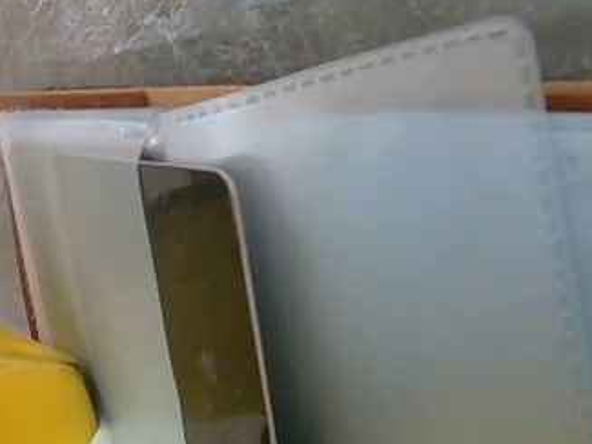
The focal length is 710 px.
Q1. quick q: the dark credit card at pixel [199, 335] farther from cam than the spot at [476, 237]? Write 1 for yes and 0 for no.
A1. 1

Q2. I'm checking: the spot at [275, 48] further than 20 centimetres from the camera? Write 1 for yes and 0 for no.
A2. 0

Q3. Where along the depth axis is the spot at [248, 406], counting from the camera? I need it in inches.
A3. Approx. 3.5 inches

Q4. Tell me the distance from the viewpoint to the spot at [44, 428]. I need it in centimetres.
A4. Approx. 12.0 centimetres

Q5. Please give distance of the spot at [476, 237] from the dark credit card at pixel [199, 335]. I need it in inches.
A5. Approx. 1.6 inches

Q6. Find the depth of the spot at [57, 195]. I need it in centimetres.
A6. Approx. 12.3 centimetres

